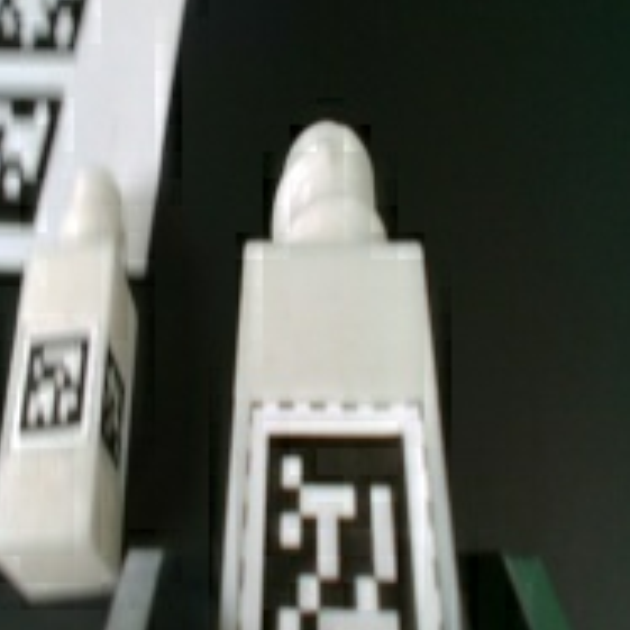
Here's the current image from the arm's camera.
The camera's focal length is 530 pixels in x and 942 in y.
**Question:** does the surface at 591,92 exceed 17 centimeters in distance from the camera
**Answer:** yes

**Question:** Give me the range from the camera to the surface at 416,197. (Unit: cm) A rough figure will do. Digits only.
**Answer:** 25

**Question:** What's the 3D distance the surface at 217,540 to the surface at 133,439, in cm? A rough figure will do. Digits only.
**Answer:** 4

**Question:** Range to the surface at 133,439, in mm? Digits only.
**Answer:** 200

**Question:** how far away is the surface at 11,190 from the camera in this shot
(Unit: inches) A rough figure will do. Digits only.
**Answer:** 10

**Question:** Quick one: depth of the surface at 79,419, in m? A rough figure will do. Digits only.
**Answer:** 0.17

